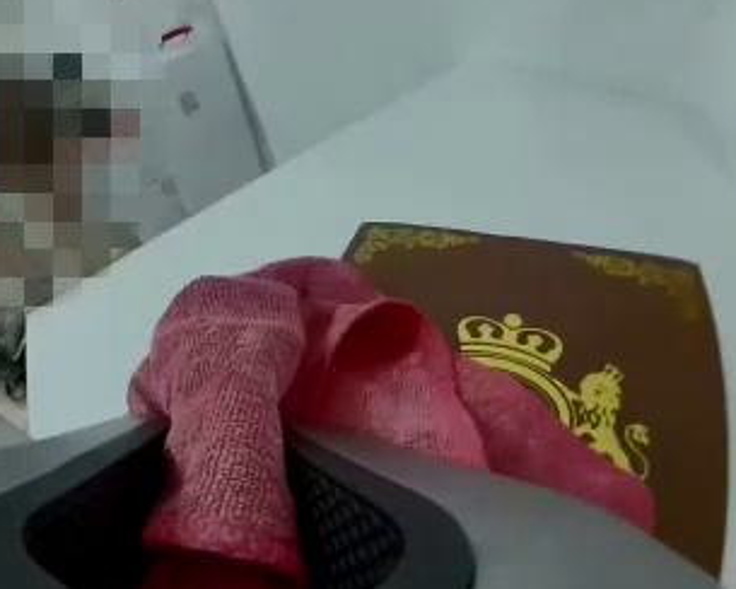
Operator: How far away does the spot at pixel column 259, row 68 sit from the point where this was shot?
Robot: The spot at pixel column 259, row 68 is at a depth of 780 millimetres.
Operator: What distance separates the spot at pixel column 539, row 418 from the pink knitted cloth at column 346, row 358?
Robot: The actual distance between the spot at pixel column 539, row 418 and the pink knitted cloth at column 346, row 358 is close to 72 millimetres.
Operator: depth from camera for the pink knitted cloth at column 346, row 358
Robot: The range from the camera to the pink knitted cloth at column 346, row 358 is 123 millimetres.
